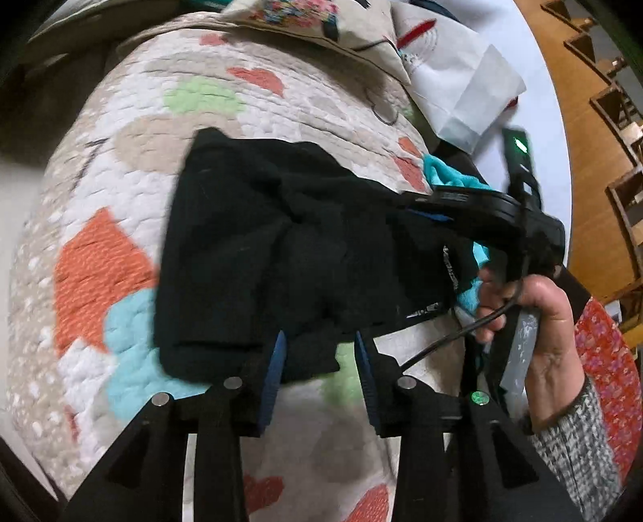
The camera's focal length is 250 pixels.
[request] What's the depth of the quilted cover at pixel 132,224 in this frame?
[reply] 13.4 centimetres
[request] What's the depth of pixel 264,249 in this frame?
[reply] 16.2 centimetres
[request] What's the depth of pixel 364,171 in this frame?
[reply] 34.6 centimetres
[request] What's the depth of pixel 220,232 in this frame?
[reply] 14.9 centimetres
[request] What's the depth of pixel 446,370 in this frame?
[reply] 26.8 centimetres
